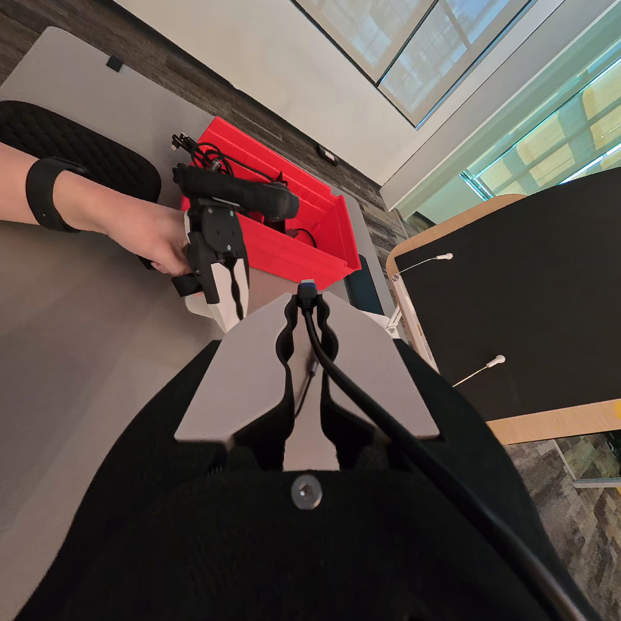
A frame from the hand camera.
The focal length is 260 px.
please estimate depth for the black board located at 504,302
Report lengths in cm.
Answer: Approximately 36.8cm
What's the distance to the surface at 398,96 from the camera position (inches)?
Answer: Approximately 105.7in
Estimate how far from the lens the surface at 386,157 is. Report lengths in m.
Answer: Approximately 3.174m
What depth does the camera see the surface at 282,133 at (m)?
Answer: Approximately 2.568m
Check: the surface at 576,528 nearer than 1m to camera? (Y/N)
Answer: N
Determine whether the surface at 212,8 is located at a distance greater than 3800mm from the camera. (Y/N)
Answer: N
